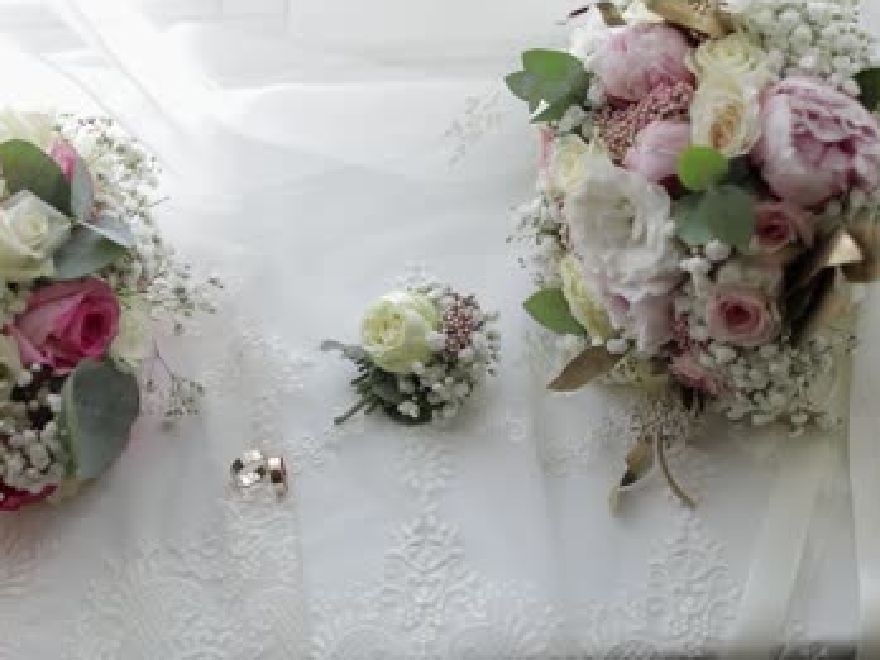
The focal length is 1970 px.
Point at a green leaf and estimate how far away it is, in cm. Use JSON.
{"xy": [97, 415], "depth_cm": 107.6}
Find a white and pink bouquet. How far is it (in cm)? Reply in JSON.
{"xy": [29, 309], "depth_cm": 106.9}
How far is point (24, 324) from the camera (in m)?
1.067
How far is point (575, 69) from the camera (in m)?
1.116
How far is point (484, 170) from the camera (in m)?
1.207
